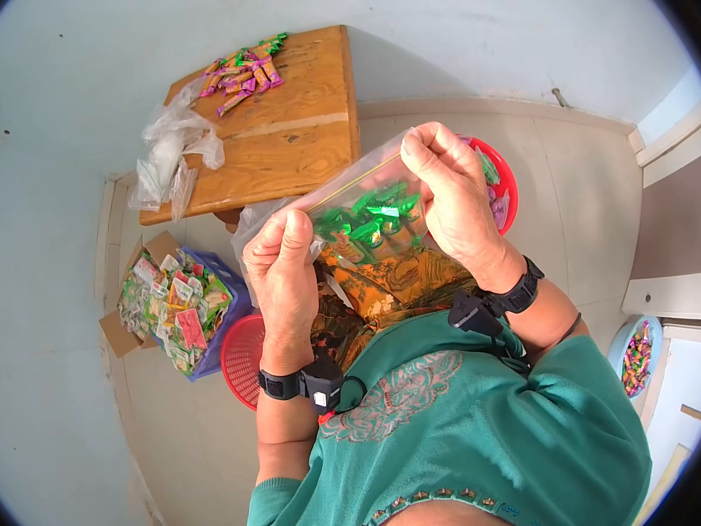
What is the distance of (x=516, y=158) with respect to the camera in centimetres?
87.6

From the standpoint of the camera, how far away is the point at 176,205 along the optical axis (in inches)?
19.48

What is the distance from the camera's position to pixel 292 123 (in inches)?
19.16

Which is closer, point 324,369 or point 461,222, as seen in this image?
point 461,222

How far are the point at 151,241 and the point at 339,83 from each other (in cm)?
100.9

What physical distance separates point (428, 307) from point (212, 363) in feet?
2.653

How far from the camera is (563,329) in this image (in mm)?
235

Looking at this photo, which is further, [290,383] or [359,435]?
[290,383]

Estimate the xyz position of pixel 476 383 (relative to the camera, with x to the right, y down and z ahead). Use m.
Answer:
(0.124, 0.117, 0.223)

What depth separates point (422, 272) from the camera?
426 mm

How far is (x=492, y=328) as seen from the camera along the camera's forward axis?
0.262 meters

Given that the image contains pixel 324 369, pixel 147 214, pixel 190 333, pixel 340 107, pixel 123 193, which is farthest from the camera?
pixel 123 193

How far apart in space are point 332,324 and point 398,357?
15.4 cm

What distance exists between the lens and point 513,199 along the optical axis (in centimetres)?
72.2

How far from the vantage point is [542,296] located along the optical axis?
0.236 meters

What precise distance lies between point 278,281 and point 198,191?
0.437 meters

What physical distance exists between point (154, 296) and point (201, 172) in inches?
21.63

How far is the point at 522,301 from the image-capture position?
0.762 feet

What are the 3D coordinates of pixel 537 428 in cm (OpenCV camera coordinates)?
(14.1, 12.2, 13.4)

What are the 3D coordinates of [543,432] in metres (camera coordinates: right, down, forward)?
(0.145, 0.124, 0.128)

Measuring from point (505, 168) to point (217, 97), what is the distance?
86.8cm

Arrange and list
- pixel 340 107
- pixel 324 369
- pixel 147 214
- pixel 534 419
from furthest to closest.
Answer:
pixel 147 214 → pixel 340 107 → pixel 324 369 → pixel 534 419

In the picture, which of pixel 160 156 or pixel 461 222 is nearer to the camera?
pixel 461 222
